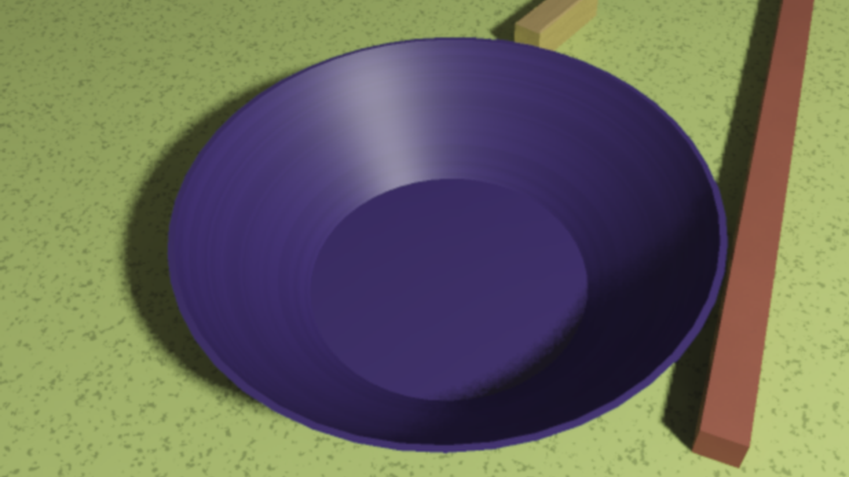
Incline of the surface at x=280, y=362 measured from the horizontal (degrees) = 48°
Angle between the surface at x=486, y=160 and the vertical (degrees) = 44°
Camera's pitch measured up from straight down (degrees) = 41°
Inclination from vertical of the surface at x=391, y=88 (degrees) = 40°
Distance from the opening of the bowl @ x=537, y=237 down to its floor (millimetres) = 42 mm
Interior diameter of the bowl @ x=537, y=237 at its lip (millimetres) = 171 mm
